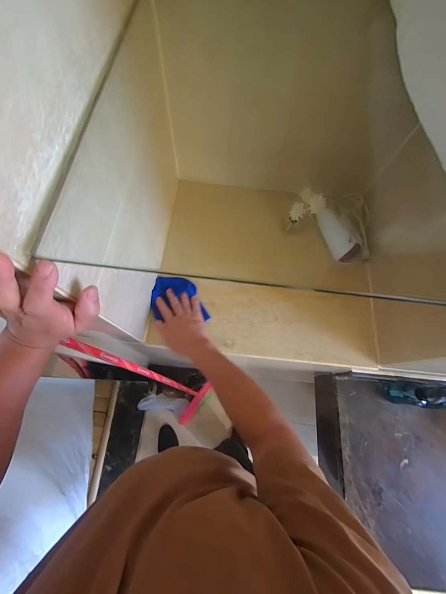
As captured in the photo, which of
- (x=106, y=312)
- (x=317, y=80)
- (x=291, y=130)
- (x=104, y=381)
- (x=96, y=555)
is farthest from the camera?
(x=104, y=381)

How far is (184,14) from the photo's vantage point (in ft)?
1.723

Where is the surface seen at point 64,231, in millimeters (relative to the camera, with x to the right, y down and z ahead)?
(-172, -71, 259)

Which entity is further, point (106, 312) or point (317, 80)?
point (317, 80)

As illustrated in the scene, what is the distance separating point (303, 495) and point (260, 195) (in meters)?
0.734

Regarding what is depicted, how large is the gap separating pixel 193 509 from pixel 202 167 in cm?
81.0

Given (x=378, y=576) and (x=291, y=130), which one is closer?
(x=378, y=576)

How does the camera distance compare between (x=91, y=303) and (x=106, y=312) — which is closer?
(x=91, y=303)

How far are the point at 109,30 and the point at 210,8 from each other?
16.19 inches

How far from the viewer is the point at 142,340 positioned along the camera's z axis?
0.582 meters

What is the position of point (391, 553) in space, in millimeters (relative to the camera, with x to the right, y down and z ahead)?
(441, 671, 637)

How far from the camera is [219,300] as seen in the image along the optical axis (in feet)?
2.149

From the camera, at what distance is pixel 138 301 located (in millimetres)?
527

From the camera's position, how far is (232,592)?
0.174 m

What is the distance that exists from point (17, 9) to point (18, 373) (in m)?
0.346

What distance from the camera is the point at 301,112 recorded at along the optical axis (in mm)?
662

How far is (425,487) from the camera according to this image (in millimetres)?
697

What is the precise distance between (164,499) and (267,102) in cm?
88.1

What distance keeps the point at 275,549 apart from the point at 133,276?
428 millimetres

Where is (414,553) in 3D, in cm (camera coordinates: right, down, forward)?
(49.9, 66.8, 63.4)

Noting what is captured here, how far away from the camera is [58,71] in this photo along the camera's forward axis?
0.227 meters

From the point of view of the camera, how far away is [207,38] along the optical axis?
22.25 inches

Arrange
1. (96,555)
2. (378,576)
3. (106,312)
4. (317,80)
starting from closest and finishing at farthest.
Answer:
(378,576)
(96,555)
(106,312)
(317,80)
